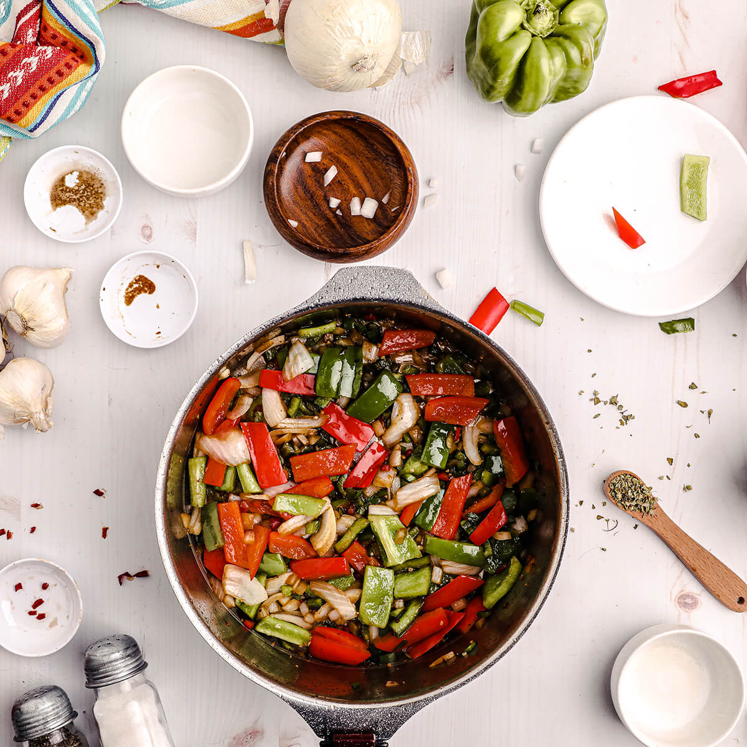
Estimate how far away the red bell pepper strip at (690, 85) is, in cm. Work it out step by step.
Edge pixels: (658, 89), (716, 72)
True size: about 4.3 cm
Size in pixels = sqrt((716 - 658)^2 + (89 - 72)^2) = 60 px
Focal length: about 1140 px
Distance from the camera = focal length * true size / size in pixels = 1140 * 4.3 / 60 = 81.7 cm
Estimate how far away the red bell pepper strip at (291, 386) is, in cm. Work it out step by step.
Edge pixels: (259, 379), (314, 385)
True size: about 3.7 cm
Size in pixels = sqrt((314 - 259)^2 + (385 - 379)^2) = 55 px
Distance from the camera = focal length * true size / size in pixels = 1140 * 3.7 / 55 = 76.7 cm
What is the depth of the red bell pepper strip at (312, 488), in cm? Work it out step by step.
Edge pixels: (285, 492), (331, 481)
True size: about 3.2 cm
Size in pixels = sqrt((331 - 285)^2 + (492 - 481)^2) = 47 px
Distance from the camera = focal length * true size / size in pixels = 1140 * 3.2 / 47 = 77.6 cm
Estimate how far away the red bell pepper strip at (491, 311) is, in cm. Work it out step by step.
Edge pixels: (502, 295), (478, 328)
True size: about 2.9 cm
Size in pixels = sqrt((502 - 478)^2 + (328 - 295)^2) = 41 px
Distance from the camera = focal length * true size / size in pixels = 1140 * 2.9 / 41 = 80.6 cm
